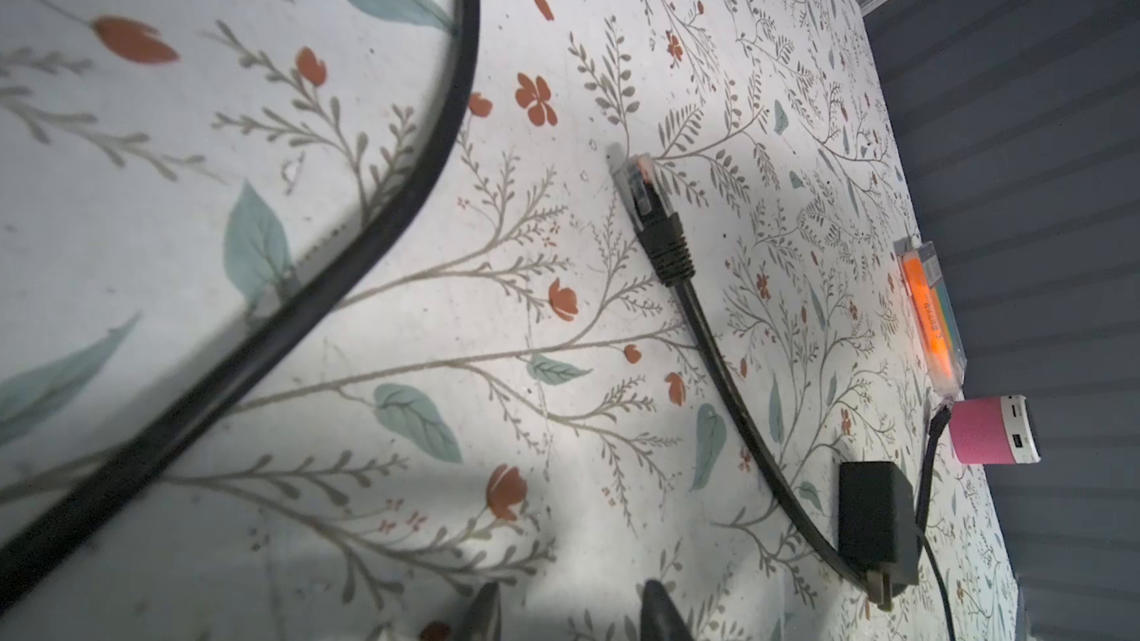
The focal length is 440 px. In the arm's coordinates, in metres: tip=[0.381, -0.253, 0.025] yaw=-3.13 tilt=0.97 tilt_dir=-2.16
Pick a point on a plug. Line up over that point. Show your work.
Plug: pixel (655, 223)
Where the gripper would land: (526, 600)
Error right in the picture ≈ 0.043 m
Error up in the picture ≈ 0.107 m
Picture right, in the arm's axes = (cos(yaw), sin(yaw)) = (cos(-3.13), sin(-3.13)) = (-1.000, -0.012)
Picture up, in the arm's axes = (-sin(yaw), cos(yaw)) = (0.012, -1.000)
Move = error right × picture right + error up × picture up = 0.043 × (-1.000, -0.012) + 0.107 × (0.012, -1.000) = (-0.042, -0.108) m
New position = tip + move = (0.381, -0.253) + (-0.042, -0.108) = (0.339, -0.361) m
Length of the move = √((-0.042)² + (-0.108)²) = 0.116 m
Lined up already (within 0.02 m)? 0.116 ≥ 0.02, so no
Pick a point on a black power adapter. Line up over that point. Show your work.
Black power adapter: pixel (875, 528)
Where the gripper would land: (526, 600)
Error right in the picture ≈ 0.198 m
Error up in the picture ≈ 0.006 m
Picture right, in the arm's axes = (cos(yaw), sin(yaw)) = (cos(-3.13), sin(-3.13)) = (-1.000, -0.012)
Picture up, in the arm's axes = (-sin(yaw), cos(yaw)) = (0.012, -1.000)
Move = error right × picture right + error up × picture up = 0.198 × (-1.000, -0.012) + 0.006 × (0.012, -1.000) = (-0.198, -0.008) m
New position = tip + move = (0.381, -0.253) + (-0.198, -0.008) = (0.183, -0.261) m
Length of the move = √((-0.198)² + (-0.008)²) = 0.198 m
Lined up already (within 0.02 m)? 0.198 ≥ 0.02, so no
